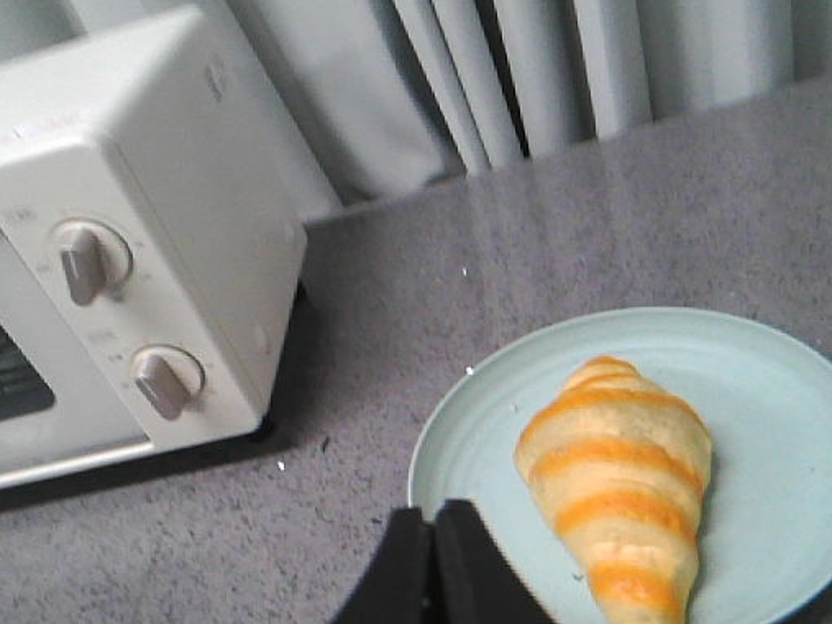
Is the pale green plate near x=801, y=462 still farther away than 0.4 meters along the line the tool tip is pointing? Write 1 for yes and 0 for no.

0

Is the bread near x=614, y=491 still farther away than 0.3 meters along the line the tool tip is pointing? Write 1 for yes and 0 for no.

0

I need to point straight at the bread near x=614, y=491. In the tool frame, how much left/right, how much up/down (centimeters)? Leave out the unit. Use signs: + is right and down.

(+7.2, +9.5)

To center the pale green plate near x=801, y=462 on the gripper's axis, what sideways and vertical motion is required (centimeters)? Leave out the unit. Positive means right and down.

(+16.0, +9.9)

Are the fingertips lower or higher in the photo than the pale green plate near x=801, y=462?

lower

